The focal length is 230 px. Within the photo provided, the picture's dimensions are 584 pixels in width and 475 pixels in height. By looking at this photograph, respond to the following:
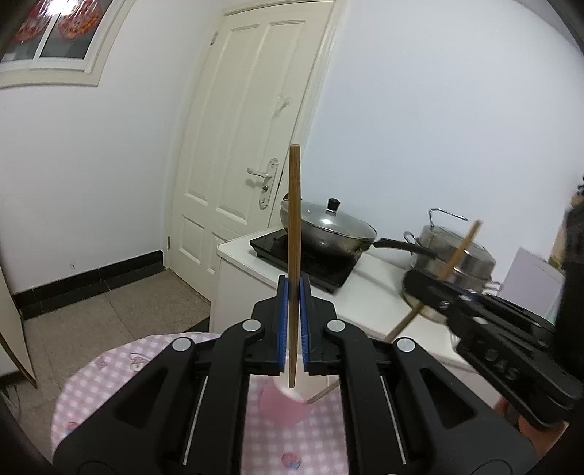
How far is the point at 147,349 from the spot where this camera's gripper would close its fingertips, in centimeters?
37.0

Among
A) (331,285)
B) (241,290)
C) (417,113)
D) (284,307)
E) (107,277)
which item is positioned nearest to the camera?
(284,307)

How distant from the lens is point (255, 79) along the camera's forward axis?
102.7 centimetres

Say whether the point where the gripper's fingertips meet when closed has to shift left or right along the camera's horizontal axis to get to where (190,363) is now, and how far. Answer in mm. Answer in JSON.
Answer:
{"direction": "left", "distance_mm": 34}

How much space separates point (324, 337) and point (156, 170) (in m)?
1.64

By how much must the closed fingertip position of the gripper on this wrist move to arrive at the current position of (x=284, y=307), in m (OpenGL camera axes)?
(-0.004, -0.001, 0.038)

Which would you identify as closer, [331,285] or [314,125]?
[331,285]

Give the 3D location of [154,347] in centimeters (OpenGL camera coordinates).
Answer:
(-25.6, -22.5, -31.4)

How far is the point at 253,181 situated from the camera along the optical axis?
3.693 ft

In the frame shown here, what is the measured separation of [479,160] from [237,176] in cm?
115.8

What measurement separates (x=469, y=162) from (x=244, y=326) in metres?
0.97

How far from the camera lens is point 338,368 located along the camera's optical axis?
67 millimetres

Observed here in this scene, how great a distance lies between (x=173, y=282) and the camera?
1.49 meters

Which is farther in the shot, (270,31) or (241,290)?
(270,31)

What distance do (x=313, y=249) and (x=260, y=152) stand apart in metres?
0.65

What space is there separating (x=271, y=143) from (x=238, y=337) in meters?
1.07

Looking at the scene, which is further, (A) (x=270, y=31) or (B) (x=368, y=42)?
(A) (x=270, y=31)

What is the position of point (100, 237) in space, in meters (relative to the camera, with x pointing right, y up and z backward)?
(-1.279, -0.082, -1.090)

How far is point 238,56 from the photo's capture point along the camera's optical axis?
1.05 meters

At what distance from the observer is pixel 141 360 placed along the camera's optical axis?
0.899 feet

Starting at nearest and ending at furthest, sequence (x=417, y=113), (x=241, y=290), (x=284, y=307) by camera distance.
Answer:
(x=284, y=307) → (x=241, y=290) → (x=417, y=113)

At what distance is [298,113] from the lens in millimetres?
956

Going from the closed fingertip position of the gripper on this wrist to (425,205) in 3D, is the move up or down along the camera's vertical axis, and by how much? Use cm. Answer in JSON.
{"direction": "up", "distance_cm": 11.3}

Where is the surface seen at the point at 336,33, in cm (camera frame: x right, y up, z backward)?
(20.9, 93.4, -78.7)

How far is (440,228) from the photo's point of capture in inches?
22.50

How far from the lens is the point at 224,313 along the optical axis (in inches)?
25.42

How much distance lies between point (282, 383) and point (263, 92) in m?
1.19
